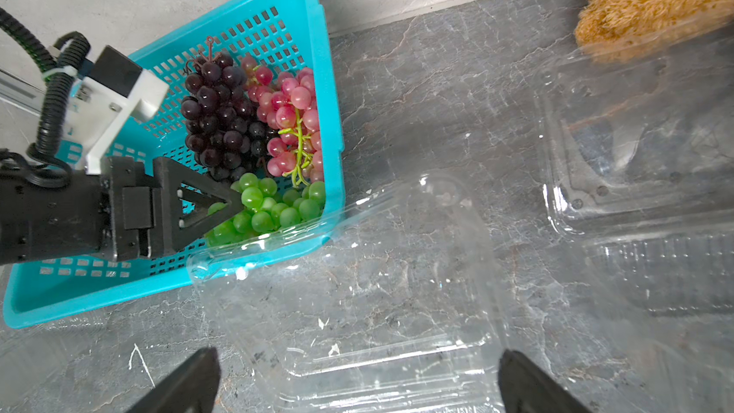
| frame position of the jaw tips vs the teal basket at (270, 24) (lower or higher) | lower |
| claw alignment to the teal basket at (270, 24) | left by 4.0 in, then up by 4.1 in |
